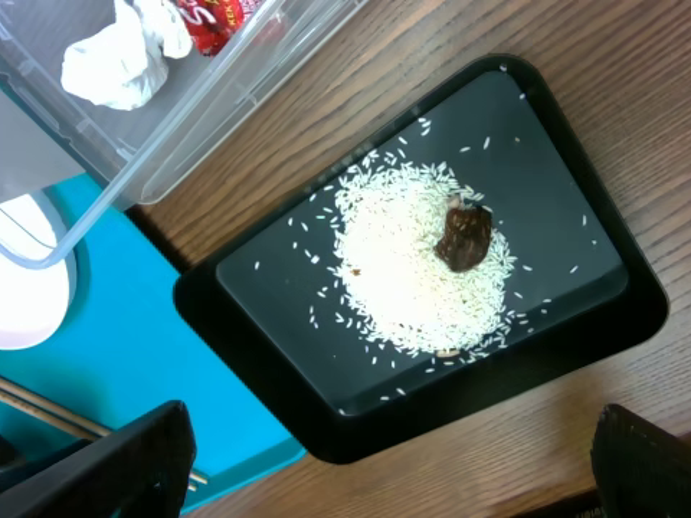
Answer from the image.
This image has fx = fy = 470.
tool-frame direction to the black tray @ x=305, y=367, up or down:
down
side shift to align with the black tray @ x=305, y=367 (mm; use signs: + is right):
-69
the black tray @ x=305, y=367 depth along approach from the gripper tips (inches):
9
